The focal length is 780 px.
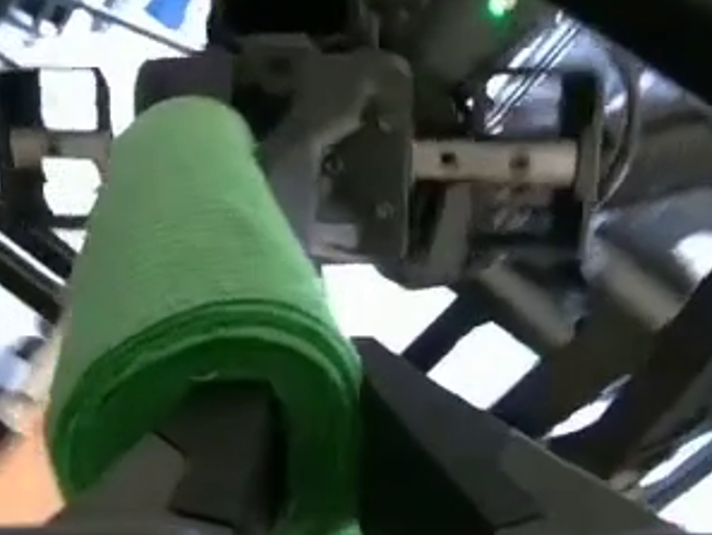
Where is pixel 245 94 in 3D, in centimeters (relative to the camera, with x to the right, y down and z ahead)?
(-3.0, -4.6, 20.1)

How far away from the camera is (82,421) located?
0.266 ft

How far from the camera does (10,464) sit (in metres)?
0.423

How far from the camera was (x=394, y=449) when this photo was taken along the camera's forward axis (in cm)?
8.2

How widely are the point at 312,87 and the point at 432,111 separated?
4.4cm

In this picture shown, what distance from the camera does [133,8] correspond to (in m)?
2.846

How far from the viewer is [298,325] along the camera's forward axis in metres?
0.085

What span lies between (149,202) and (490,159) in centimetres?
13.5

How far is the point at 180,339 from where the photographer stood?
0.082 meters

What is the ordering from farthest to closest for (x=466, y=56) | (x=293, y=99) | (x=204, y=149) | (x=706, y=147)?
1. (x=706, y=147)
2. (x=466, y=56)
3. (x=293, y=99)
4. (x=204, y=149)

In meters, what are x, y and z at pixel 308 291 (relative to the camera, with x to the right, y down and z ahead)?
(-0.006, 0.003, 0.091)

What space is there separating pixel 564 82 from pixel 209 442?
18.2 centimetres

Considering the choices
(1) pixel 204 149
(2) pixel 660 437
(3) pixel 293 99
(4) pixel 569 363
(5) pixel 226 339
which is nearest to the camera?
(5) pixel 226 339

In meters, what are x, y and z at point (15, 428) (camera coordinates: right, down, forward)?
(-0.203, 0.096, 0.442)

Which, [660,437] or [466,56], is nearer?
[466,56]

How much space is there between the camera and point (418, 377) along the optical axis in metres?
0.093

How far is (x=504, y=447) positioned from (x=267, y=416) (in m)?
0.024

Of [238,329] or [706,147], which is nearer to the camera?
[238,329]

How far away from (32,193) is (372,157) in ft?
0.364

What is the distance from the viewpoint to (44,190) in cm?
23.5

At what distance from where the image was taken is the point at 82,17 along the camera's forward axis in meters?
2.738

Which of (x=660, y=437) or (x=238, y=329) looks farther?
(x=660, y=437)
